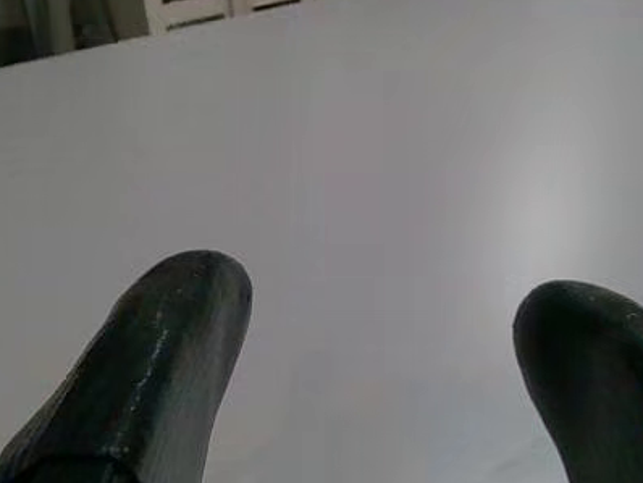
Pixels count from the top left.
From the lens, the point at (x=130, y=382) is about 6.8 centimeters away.
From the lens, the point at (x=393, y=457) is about 18.4 centimeters away.
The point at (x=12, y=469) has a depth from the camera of 6.3 centimeters.
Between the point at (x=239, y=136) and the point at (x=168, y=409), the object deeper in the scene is the point at (x=239, y=136).
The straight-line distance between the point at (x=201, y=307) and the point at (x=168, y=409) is 1.8 centimeters.
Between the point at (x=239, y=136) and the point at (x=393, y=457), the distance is 28.0 centimeters.
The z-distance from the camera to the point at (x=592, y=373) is 8.3 centimeters.
